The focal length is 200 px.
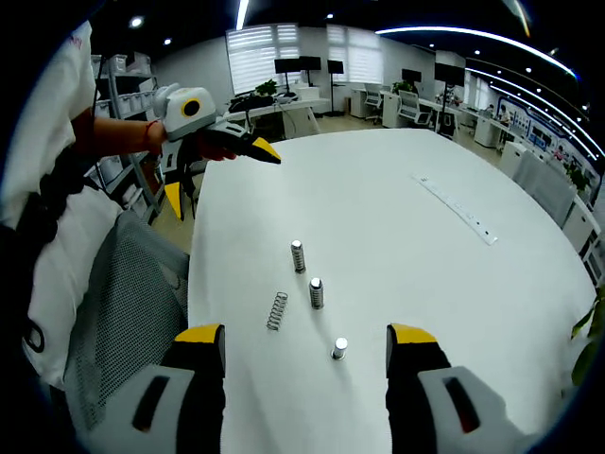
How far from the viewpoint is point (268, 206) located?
42.9 cm

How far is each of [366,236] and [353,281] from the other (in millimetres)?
96

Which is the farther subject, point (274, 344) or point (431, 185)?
point (431, 185)

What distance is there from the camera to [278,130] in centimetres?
312.9

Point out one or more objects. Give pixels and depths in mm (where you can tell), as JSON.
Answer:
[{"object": "bare pin", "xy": [339, 347], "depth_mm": 163}, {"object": "mesh office chair", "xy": [124, 311]}, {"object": "loose spring", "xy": [277, 309], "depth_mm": 255}]

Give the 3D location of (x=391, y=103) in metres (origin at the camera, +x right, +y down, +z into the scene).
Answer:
(1.598, -2.443, 2.887)

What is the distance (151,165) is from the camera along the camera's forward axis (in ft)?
6.012

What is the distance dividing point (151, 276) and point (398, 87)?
4381 millimetres

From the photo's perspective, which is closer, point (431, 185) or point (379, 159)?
point (431, 185)

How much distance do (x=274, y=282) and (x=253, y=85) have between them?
15.438 feet

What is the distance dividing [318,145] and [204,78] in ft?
14.275

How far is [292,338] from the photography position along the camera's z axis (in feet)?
0.742

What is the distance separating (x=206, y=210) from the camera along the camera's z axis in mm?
445

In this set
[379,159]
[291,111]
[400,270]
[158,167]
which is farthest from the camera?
[291,111]

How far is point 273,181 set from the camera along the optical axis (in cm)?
51.0

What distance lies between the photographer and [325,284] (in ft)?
0.921

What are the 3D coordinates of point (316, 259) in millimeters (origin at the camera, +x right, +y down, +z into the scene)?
(16, 40, 314)

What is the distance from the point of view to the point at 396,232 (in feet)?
1.121
